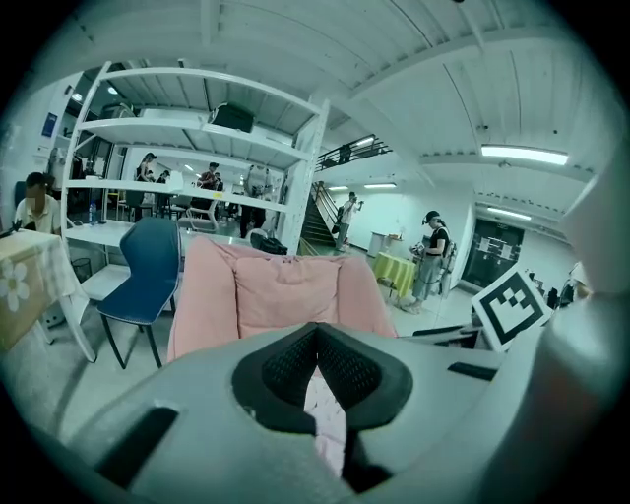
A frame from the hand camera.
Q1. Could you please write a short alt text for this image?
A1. A fisheye view over a gripper shows a pink armchair in a large indoor workspace with people in the background.

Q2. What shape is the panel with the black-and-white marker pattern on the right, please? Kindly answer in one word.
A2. Square

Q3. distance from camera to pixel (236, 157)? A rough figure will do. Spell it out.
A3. One hundred twenty-three centimetres.

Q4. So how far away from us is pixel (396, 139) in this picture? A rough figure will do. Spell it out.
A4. Two hundred four centimetres.

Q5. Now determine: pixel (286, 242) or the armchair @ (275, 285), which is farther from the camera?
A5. Pixel (286, 242).

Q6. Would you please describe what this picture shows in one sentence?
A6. A gripper with black fingertips faces a pink armchair, with a blue chair, white metal shelving, covered tables and several people around a large room.

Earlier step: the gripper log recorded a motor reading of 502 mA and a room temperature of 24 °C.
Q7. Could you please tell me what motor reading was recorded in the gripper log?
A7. 502 mA

